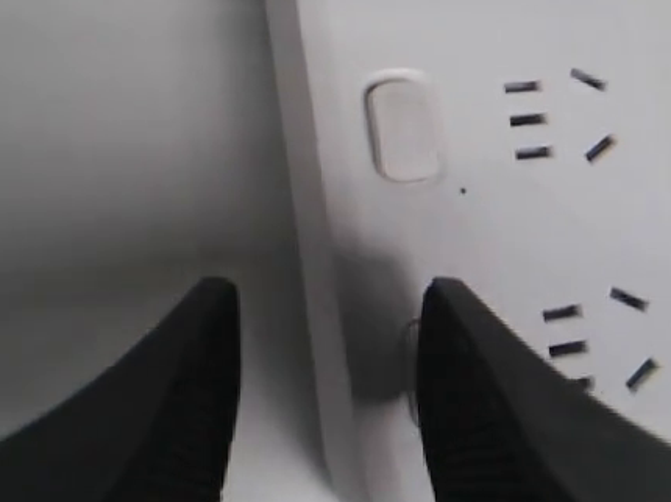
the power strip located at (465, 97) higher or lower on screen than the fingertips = higher
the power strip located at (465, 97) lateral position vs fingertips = right 1 in
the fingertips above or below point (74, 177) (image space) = below
